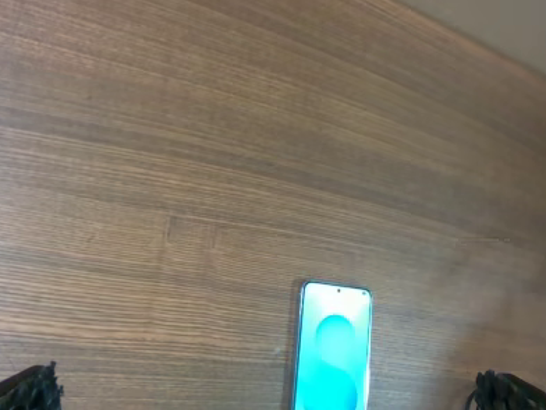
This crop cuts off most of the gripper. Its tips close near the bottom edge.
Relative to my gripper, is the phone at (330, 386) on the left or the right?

Right

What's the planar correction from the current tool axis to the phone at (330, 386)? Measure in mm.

Right by 44 mm and down by 207 mm

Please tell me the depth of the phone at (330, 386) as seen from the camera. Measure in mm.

Approximately 375 mm

